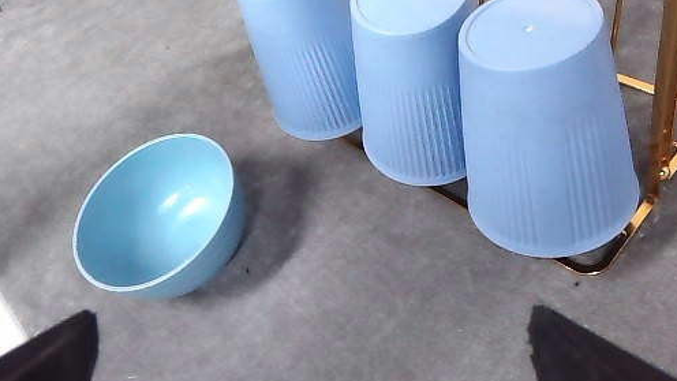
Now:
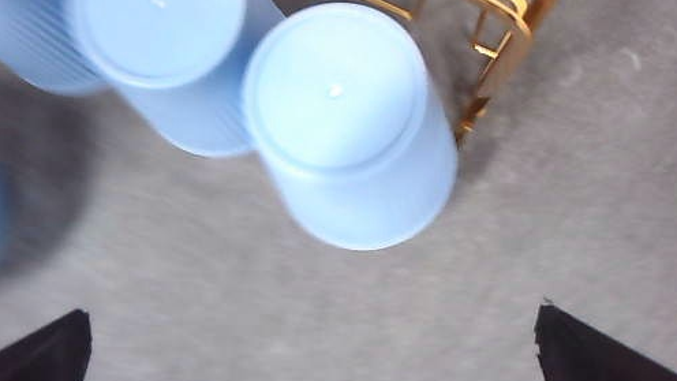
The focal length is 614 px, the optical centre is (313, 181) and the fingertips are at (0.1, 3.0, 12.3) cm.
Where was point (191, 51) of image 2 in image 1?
[423, 17]
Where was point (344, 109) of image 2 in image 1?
[535, 39]
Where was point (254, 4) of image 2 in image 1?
out of view
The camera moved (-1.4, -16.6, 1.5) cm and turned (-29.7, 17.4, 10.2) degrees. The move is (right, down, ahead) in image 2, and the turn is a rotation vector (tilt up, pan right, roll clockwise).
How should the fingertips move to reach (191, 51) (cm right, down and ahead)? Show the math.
In image 1: (423, 17)
Lens distortion: small
With the camera's turn undone = (423, 17) rotated by (29.7, -17.4, -10.2) degrees = (158, -432)
Disparity in y = -432 - 51 = -483 px
Pixels from centre = -432 - 181 = -613 px
Depth = (focal length * move down - pixels from centre * move ahead) / disparity = (614 * (-16.6) - (-613) * 1.5) / (-483) = (-10192.4 - (-919.5)) / (-483) = -9272.9 / (-483) = 19.2 cm
Right of the camera = (x - centre x) * depth / focal length = (191 - 313) * 19.2 / 614 = -3.8 cm
Down from the camera = (y - centre y) * depth / focal length = (51 - 181) * 19.2 / 614 = -4.1 cm
Offset = (right, down, depth) - fingertips = (-3.8, -4.1, 19.2) - (0.1, 3.0, 12.3) = (-3.9, -7.1, 6.9) cm
Between the fingers? no
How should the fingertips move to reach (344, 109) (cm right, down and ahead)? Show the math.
In image 1: (535, 39)
Lens distortion: small
With the camera's turn undone = (535, 39) rotated by (29.7, -17.4, -10.2) degrees = (305, -395)
Disparity in y = -395 - 109 = -504 px
Pixels from centre = -395 - 181 = -576 px
Depth = (focal length * move down - pixels from centre * move ahead) / disparity = (614 * (-16.6) - (-576) * 1.5) / (-504) = (-10192.4 - (-864)) / (-504) = -9328.4 / (-504) = 18.5 cm
Right of the camera = (x - centre x) * depth / focal length = (344 - 313) * 18.5 / 614 = 0.9 cm
Down from the camera = (y - centre y) * depth / focal length = (109 - 181) * 18.5 / 614 = -2.2 cm
Offset = (right, down, depth) - fingertips = (0.9, -2.2, 18.5) - (0.1, 3.0, 12.3) = (0.8, -5.2, 6.2) cm
Between the fingers? no
